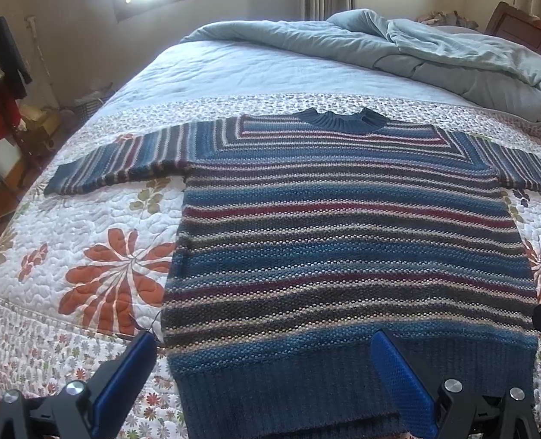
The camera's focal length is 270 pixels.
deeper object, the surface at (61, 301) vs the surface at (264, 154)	the surface at (264, 154)
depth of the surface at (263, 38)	1.022 m
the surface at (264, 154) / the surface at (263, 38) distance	0.961 m
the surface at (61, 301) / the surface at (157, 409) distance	0.202 m
